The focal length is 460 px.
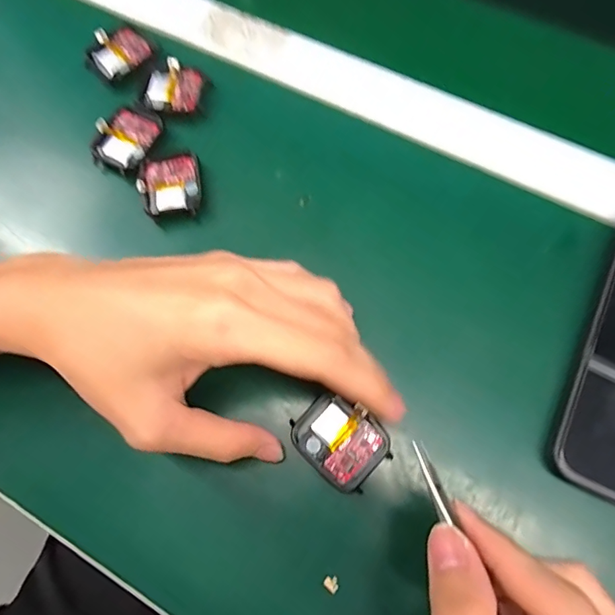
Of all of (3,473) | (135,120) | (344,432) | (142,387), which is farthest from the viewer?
(135,120)

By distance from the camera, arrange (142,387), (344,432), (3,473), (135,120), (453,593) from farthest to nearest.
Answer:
(135,120), (3,473), (344,432), (142,387), (453,593)

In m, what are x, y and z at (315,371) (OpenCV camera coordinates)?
(0.003, 0.026, 0.184)

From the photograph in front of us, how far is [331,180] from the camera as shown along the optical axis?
0.29 m

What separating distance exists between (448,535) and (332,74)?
0.29m

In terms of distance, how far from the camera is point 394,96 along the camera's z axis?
12.24 inches

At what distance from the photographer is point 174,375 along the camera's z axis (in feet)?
0.64

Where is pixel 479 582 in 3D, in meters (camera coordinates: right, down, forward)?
(0.061, 0.097, 0.161)

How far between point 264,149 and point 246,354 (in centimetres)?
16.0

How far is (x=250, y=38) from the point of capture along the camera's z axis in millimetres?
325

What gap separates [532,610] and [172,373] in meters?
0.16

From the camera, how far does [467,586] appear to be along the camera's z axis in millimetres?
161

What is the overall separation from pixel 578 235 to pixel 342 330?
16.4 cm

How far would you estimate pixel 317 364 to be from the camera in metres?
0.18

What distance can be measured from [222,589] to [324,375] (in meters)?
0.13

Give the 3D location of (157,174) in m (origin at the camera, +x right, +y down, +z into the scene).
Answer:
(-0.094, -0.083, 0.284)

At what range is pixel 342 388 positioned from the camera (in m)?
0.19

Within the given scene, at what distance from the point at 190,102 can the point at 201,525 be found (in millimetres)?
259

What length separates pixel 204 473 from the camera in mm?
244

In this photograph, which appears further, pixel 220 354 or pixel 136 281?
pixel 136 281

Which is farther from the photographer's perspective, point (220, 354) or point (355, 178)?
point (355, 178)

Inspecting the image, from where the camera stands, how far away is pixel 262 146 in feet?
0.95
